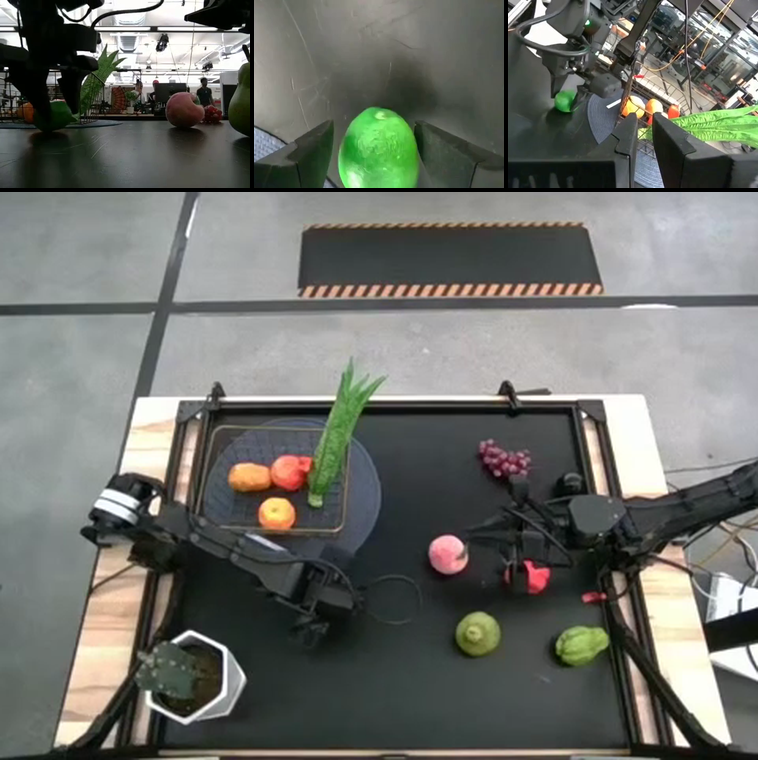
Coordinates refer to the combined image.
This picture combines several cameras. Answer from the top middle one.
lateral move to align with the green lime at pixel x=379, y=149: right by 0.1 cm
